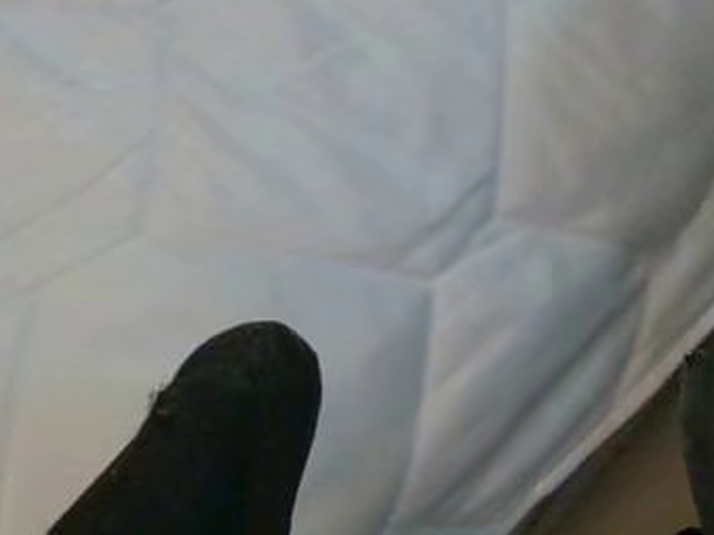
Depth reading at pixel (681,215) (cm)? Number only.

33.5

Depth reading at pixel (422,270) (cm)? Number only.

28.0

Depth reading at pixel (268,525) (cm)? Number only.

8.3

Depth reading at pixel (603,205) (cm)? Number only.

30.8

